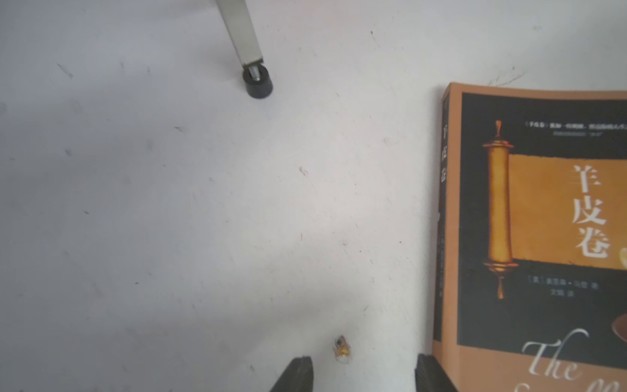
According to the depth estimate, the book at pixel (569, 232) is 0.124 m from the camera.
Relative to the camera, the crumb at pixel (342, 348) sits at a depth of 0.127 m.
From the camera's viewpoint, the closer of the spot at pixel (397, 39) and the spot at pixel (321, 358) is the spot at pixel (321, 358).
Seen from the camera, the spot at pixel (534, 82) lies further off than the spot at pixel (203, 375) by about 0.046 m.
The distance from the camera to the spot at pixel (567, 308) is 0.113 m.
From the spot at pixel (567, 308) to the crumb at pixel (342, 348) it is 0.116 m.
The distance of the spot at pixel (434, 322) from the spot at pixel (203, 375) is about 0.123 m.
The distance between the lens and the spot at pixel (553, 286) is 0.117 m.
